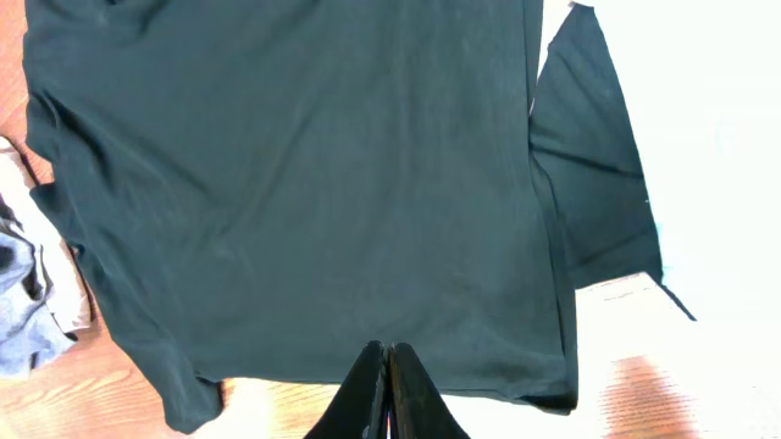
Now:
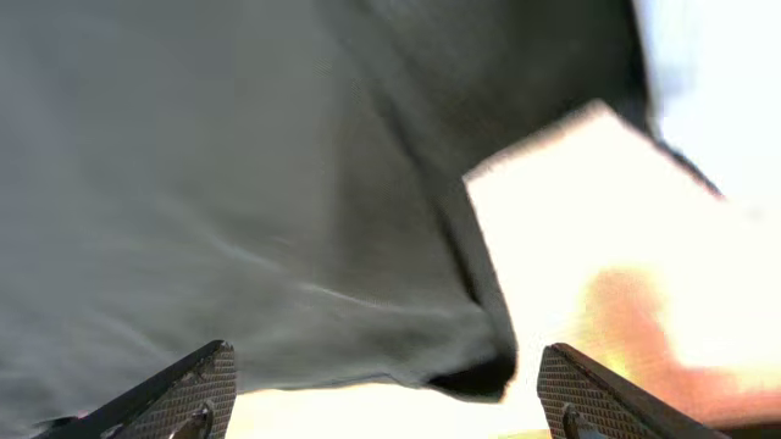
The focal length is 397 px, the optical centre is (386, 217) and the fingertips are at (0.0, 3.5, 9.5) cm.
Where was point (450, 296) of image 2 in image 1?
[549, 346]
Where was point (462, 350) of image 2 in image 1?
[547, 384]
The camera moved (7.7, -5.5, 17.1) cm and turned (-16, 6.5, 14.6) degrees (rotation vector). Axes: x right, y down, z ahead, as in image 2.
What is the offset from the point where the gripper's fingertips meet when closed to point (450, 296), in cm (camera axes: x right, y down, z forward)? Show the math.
Same point in image 1: (549, 346)
Lens distortion: small
Corrected for the turn = (549, 346) rotated by (16, -6.5, -14.6) degrees = (505, 193)
Shift in y = 193 − 296 = -103 px
Pixels from centre = 193 − 217 = -24 px
Depth = (focal length × move down − pixels from centre × move ahead) ÷ shift = (397 × (-5.5) − (-24) × 17.1) ÷ (-103) = (-2183.5 − (-410.4)) ÷ (-103) = -1773.1 ÷ (-103) = 17.2 cm
Right of the camera = (x − centre x) × depth ÷ focal length = (450 − 386) × 17.2 ÷ 397 = 2.8 cm
Down from the camera = (y − centre y) × depth ÷ focal length = (296 − 217) × 17.2 ÷ 397 = 3.4 cm
Offset = (right, down, depth) − fingertips = (2.8, 3.4, 17.2) − (0.0, 3.5, 9.5) = (2.8, -0.1, 7.7) cm
Between the fingers? no
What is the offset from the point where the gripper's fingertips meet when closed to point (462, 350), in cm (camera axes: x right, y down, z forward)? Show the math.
Same point in image 1: (547, 384)
Lens distortion: small
Corrected for the turn = (547, 384) rotated by (16, -6.5, -14.6) degrees = (509, 226)
Shift in y = 226 − 350 = -124 px
Pixels from centre = 226 − 217 = 9 px
Depth = (focal length × move down − pixels from centre × move ahead) ÷ shift = (397 × (-5.5) − 9 × 17.1) ÷ (-124) = (-2183.5 − 153.9) ÷ (-124) = -2337.4 ÷ (-124) = 18.9 cm
Right of the camera = (x − centre x) × depth ÷ focal length = (462 − 386) × 18.9 ÷ 397 = 3.6 cm
Down from the camera = (y − centre y) × depth ÷ focal length = (350 − 217) × 18.9 ÷ 397 = 6.3 cm
Offset = (right, down, depth) − fingertips = (3.6, 6.3, 18.9) − (0.0, 3.5, 9.5) = (3.6, 2.8, 9.4) cm
Between the fingers? no
